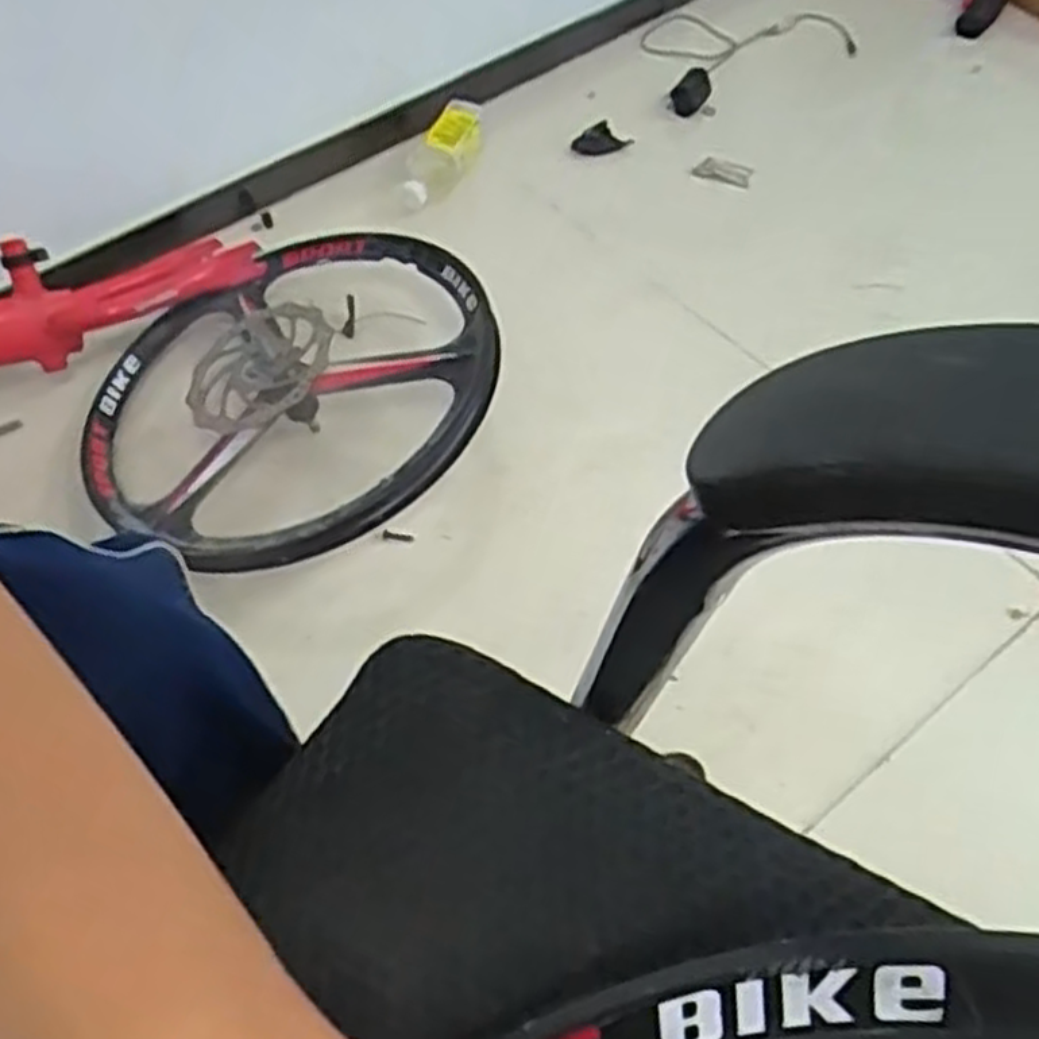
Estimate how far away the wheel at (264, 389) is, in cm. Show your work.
Endpoints: (95, 510), (484, 290)
Real size: about 43.5 cm
Size in the image = sqrt((484 - 95)^2 + (510 - 290)^2) = 447 px
Focal length: about 1020 px
Distance = focal length * real size / size in the image = 1020 * 43.5 / 447 = 99.3 cm
